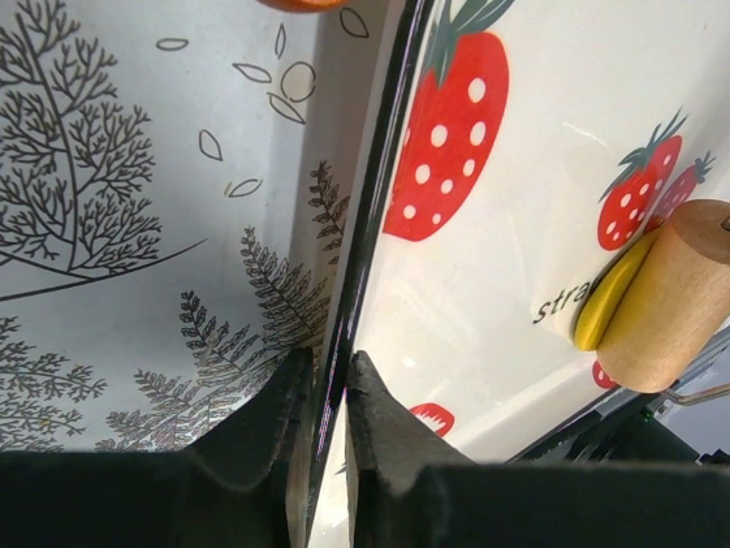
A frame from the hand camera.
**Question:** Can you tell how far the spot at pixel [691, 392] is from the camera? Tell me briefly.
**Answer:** The spot at pixel [691, 392] lies at roughly 0.775 metres from the camera.

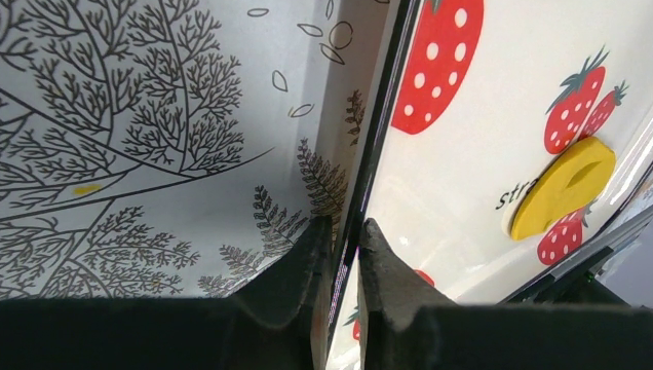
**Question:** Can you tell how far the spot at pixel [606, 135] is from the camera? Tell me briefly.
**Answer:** The spot at pixel [606, 135] lies at roughly 0.272 metres from the camera.

